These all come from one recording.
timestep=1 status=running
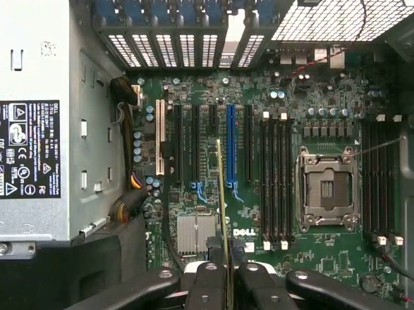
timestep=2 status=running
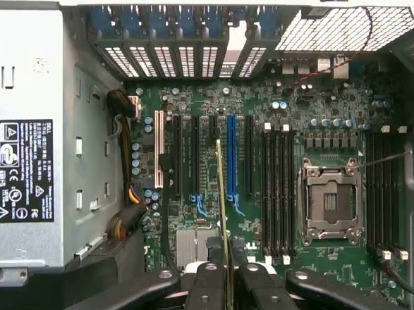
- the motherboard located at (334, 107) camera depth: 327 mm.
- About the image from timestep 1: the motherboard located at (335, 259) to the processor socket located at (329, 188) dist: 87 mm.
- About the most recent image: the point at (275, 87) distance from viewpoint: 323 mm.
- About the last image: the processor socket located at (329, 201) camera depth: 323 mm.
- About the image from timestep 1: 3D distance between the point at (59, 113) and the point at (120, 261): 120 mm.
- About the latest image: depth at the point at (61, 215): 174 mm.
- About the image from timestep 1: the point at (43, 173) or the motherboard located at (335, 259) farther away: The motherboard located at (335, 259).
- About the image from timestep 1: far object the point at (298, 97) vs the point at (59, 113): The point at (298, 97).
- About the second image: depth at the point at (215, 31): 212 mm.
